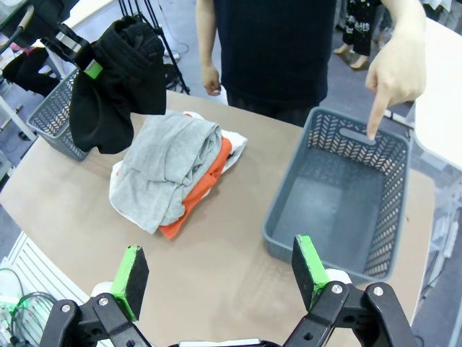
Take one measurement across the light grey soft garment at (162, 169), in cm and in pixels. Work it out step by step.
True span ≈ 24.2 cm
Endpoints: (133, 220), (193, 118)
Span in the image = √((193 - 133)² + (220 - 118)²) = 118 px
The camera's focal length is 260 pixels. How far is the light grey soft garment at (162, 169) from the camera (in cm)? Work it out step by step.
Distance = focal length · true span / span in the image = 260 · 24.2 / 118 = 53.3 cm
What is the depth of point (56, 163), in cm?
67.5
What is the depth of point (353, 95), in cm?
192.8
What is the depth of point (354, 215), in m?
0.516
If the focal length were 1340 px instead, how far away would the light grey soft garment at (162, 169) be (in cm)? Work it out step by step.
Distance = focal length · true span / span in the image = 1340 · 24.2 / 118 = 274.8 cm
